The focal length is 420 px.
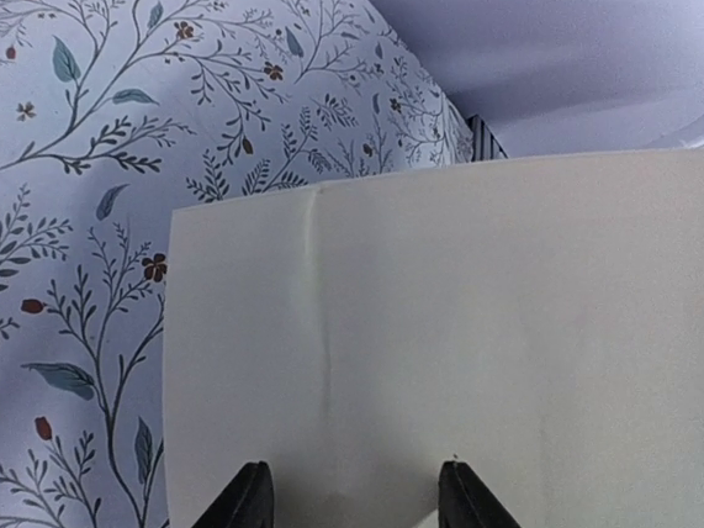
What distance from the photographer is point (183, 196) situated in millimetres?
207

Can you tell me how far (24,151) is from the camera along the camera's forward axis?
146 mm

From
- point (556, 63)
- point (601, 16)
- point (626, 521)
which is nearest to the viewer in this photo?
point (626, 521)

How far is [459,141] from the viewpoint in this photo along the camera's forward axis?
0.516 metres

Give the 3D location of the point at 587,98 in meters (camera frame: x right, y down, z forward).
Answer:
(0.364, -0.258, 0.548)

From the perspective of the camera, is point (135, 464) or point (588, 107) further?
point (588, 107)

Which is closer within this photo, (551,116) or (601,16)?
(601,16)

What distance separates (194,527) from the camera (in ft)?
0.206

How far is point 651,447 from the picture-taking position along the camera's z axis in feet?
0.273

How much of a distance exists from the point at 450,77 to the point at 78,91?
0.525 m

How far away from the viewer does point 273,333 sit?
0.116 meters

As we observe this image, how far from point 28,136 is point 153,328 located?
11.0 centimetres

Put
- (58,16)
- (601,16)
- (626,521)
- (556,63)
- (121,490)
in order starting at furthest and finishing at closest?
(556,63) > (601,16) > (58,16) > (121,490) > (626,521)

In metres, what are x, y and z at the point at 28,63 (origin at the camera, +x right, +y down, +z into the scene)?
(-0.163, -0.101, 0.152)

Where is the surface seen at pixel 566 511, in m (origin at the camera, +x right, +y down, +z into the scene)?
(0.054, 0.062, 0.083)

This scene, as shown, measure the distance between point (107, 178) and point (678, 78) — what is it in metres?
0.727

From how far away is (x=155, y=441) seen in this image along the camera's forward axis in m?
0.160

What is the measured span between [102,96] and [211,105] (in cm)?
7.0

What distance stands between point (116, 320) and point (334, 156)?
20.3 centimetres

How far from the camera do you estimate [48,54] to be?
160mm

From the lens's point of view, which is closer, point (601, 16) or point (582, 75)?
point (601, 16)

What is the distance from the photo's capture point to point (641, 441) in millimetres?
84

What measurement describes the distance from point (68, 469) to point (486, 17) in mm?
625
